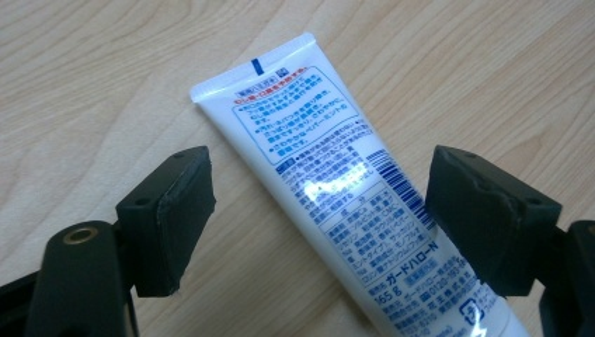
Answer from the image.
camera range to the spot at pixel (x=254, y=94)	5 inches.
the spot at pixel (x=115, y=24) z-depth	5 inches.
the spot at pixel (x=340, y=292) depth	5 inches.
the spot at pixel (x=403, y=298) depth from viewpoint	4 inches.
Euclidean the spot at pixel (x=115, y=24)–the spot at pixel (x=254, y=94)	3 inches.
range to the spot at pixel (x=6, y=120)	5 inches.
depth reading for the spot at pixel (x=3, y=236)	4 inches.
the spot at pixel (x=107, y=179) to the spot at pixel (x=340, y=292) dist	4 inches.
